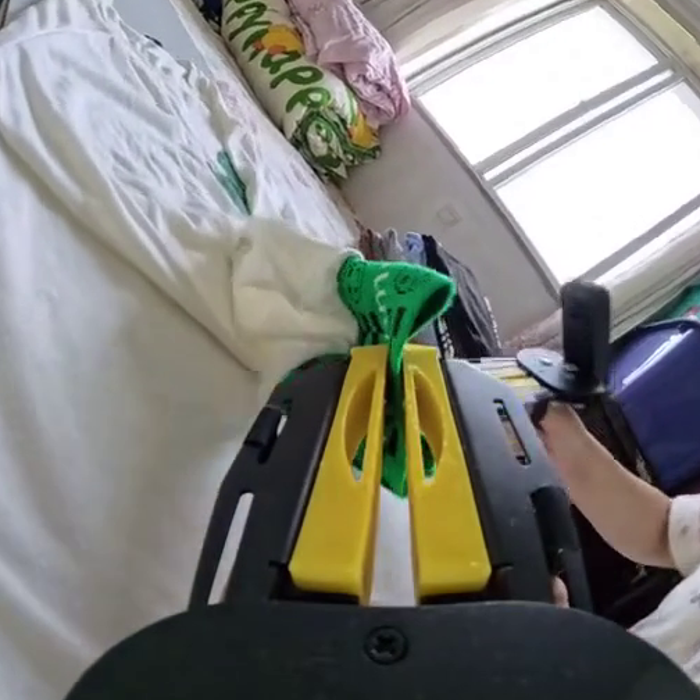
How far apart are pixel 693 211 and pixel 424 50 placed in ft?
7.06

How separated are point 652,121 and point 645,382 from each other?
2.20 metres

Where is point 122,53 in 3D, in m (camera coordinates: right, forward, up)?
(-0.351, 0.426, 0.429)

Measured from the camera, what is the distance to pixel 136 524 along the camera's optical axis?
0.593 feet

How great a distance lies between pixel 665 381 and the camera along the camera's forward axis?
1.14 m

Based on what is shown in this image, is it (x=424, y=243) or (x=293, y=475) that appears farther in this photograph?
(x=424, y=243)

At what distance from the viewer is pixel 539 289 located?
2025 mm

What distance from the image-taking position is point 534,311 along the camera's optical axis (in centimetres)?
203.4

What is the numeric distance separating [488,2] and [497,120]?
90.3 cm

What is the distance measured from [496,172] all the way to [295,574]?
2.76m

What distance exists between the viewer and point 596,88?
2.09 meters

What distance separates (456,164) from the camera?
7.060 feet

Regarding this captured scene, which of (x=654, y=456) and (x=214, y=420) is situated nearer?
(x=214, y=420)

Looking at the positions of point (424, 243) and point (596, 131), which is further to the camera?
point (596, 131)

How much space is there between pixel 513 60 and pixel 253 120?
2369 mm

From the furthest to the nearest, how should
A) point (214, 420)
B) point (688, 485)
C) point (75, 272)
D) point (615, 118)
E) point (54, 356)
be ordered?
point (615, 118) → point (688, 485) → point (214, 420) → point (75, 272) → point (54, 356)

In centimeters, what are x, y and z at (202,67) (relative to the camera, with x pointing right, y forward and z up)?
(-40.5, 82.6, 72.3)

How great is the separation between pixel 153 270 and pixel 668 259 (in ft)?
7.38

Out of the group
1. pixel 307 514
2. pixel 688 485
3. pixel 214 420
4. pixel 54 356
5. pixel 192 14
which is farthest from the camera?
pixel 192 14

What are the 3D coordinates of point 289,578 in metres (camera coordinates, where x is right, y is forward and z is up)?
(-0.012, 0.066, -0.042)

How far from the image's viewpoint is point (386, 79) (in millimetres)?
1798

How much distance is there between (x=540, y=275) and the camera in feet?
6.62

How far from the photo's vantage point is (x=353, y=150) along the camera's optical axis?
210.1 centimetres
